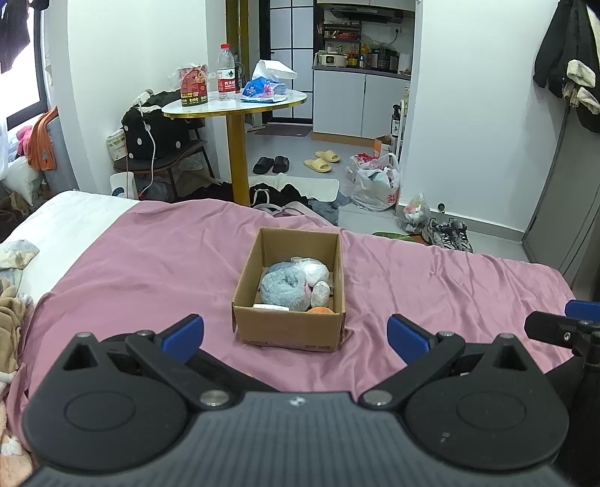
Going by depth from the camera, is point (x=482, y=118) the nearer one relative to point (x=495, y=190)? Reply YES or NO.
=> YES
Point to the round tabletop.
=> (x=234, y=106)
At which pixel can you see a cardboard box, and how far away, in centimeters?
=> (x=289, y=329), 37.3cm
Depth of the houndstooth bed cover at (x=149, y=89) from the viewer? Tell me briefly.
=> I can't see the houndstooth bed cover here.
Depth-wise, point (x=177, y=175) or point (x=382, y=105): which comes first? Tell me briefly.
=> I'd say point (x=177, y=175).
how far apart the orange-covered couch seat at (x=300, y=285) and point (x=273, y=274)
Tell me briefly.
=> I don't see the orange-covered couch seat anywhere in the frame.
